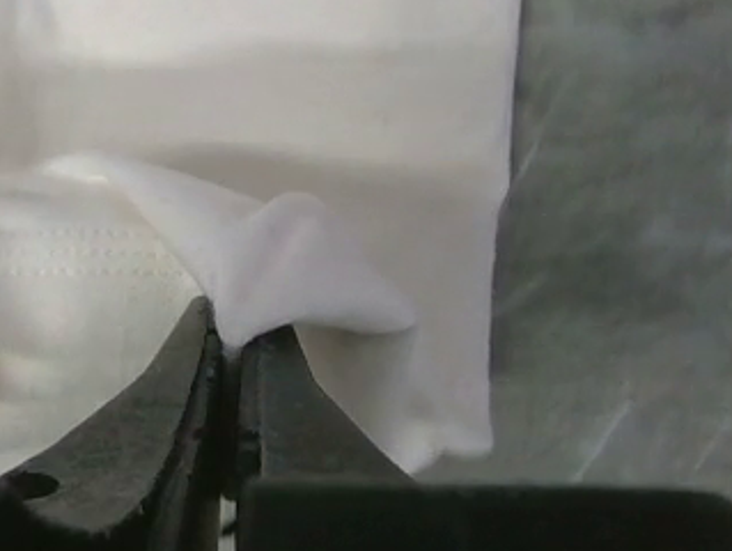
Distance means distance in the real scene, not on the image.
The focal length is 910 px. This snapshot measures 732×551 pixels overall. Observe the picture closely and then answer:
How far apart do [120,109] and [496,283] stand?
0.313ft

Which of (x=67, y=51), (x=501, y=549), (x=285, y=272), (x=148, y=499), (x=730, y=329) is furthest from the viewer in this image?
(x=730, y=329)

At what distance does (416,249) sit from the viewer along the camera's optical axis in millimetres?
211

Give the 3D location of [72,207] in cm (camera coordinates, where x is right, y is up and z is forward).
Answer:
(-4.7, 1.1, 14.0)

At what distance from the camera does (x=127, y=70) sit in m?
0.194

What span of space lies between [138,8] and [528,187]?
9.5 centimetres

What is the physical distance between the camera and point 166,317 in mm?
145

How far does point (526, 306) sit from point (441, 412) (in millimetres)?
32

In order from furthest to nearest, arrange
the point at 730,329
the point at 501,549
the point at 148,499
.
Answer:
the point at 730,329 > the point at 148,499 > the point at 501,549

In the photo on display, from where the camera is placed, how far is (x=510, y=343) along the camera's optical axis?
0.726ft

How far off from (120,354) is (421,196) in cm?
8.5

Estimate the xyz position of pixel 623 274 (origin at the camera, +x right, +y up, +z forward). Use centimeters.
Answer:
(5.9, 0.1, 21.6)

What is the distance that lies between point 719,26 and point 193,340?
13.8cm

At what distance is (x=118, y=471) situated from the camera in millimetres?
78

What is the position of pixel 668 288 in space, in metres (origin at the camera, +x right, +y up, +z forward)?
(0.069, -0.003, 0.217)

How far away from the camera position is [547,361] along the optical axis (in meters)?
0.223

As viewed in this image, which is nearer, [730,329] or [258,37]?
[258,37]

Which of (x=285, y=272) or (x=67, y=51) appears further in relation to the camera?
(x=67, y=51)

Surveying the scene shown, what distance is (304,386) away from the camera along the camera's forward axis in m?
0.104

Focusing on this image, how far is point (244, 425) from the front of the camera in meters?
0.093

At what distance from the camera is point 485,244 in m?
0.212

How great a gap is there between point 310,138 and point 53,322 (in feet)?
0.256

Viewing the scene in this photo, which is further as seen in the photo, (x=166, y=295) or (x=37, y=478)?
(x=166, y=295)
